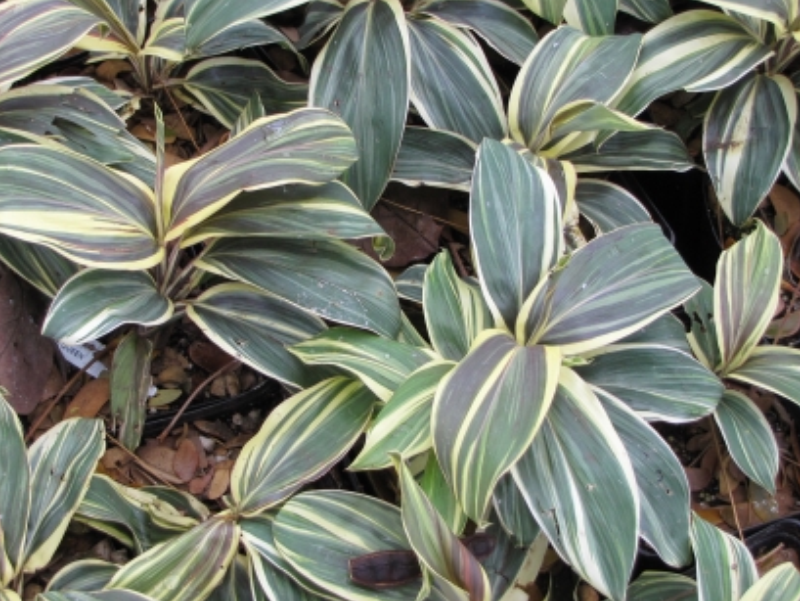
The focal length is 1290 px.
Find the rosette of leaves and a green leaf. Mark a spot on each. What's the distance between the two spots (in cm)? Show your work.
Rosette of leaves: at (542, 376), depth ≈ 67.0 cm
Green leaf: at (583, 488), depth ≈ 67.1 cm
Offset in the image plane ≈ 6.2 cm
Depth offset = 67.1 − 67.0 = 0.1 cm
Straight-line distance = √(offset in the image plane² + depth offset²) = √(6.2² + 0.1²) = 6.2 cm
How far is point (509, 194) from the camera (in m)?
0.713
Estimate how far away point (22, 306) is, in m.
0.784
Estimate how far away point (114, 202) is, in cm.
69.9
